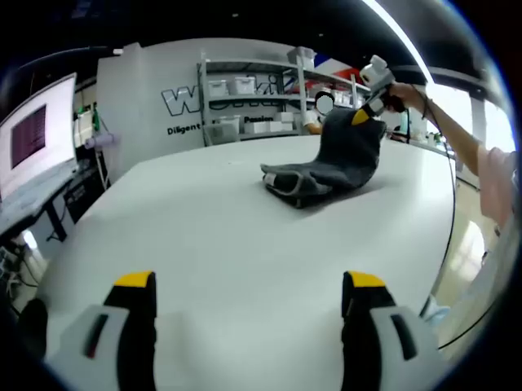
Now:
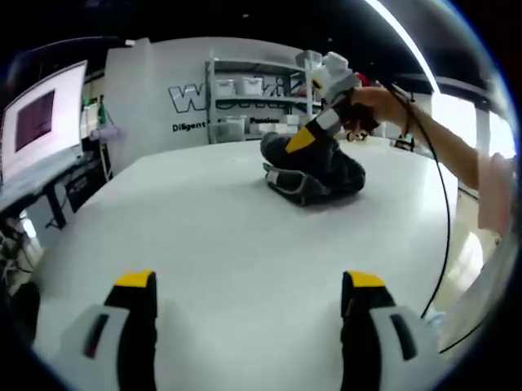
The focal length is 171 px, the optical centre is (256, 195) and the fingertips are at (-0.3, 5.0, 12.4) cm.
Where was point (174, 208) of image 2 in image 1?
[171, 216]
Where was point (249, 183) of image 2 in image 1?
[246, 186]
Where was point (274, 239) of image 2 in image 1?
[271, 243]
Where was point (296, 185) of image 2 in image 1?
[292, 186]
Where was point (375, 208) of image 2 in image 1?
[373, 204]
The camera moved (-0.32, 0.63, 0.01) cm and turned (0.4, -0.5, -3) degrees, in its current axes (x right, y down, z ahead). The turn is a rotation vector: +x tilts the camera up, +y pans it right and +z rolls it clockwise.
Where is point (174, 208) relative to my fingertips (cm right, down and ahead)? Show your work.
In image 1: (171, 216)
Lens distortion: small
With the camera's turn undone = (171, 216) rotated by (-0.4, 0.5, 3) degrees = (172, 213)
Disparity in y = 213 - 208 = 5 px, too small to triangulate
Depth ≈ 26.9 cm
Right of the camera ≈ -14.1 cm
Down from the camera ≈ 2.4 cm
From the fingertips = (right, down, depth) - fingertips = (-14.1, 2.4, 26.9) - (-0.3, 5.0, 12.4) = (-13.8, -2.6, 14.5) cm
Would closing now pinch that exact spot? no
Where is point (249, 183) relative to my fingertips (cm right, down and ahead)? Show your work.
In image 1: (246, 186)
Lens distortion: small
With the camera's turn undone = (246, 186) rotated by (-0.4, 0.5, 3) degrees = (248, 187)
Disparity in y = 187 - 183 = 4 px, too small to triangulate
Depth ≈ 36.4 cm
Right of the camera = (x - centre x) · depth / focal length = (249 - 256) · 36.4 / 171 = -1.5 cm
Down from the camera = (y - centre y) · depth / focal length = (183 - 195) · 36.4 / 171 = -2.6 cm
From the fingertips = (right, down, depth) - fingertips = (-1.5, -2.6, 36.4) - (-0.3, 5.0, 12.4) = (-1.2, -7.6, 24.0) cm
Would closing now pinch that exact spot? no
